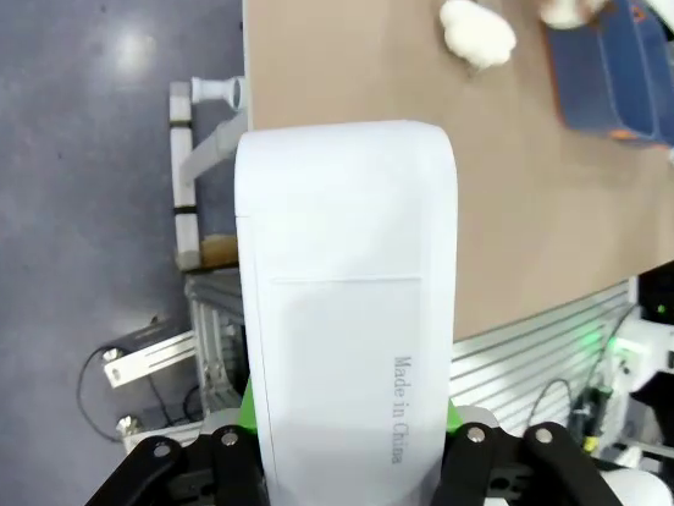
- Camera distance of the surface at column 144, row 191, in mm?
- 1108mm
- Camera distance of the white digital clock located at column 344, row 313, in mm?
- 92mm
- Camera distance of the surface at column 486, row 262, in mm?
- 480mm
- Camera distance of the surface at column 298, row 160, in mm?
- 87mm
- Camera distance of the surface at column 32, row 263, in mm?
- 959mm
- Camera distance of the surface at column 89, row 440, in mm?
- 1031mm
